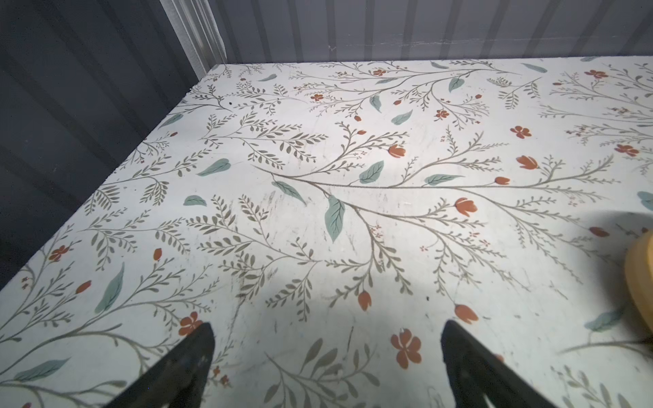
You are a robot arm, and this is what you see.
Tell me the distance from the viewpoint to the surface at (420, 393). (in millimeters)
~113 millimeters
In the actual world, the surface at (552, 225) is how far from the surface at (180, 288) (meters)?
~0.257 meters
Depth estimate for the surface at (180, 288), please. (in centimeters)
~15.6 centimeters
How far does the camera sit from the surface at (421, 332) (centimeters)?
~12.8 centimeters
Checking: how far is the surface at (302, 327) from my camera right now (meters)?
~0.135 meters
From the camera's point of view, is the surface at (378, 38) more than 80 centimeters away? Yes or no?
no
